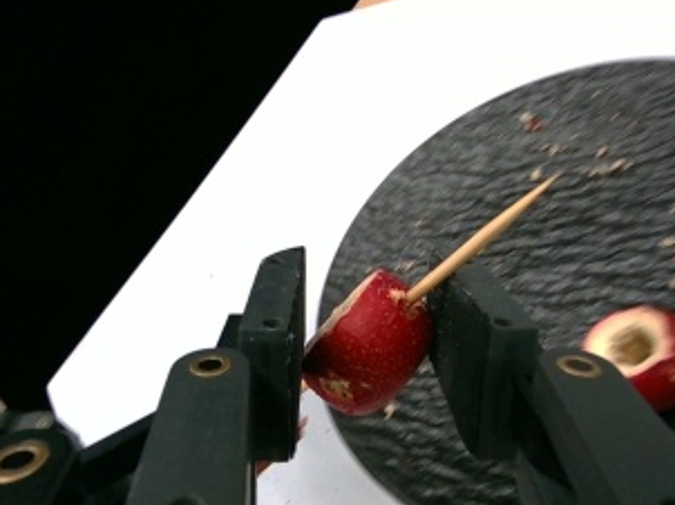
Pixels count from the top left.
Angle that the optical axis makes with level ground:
36 degrees
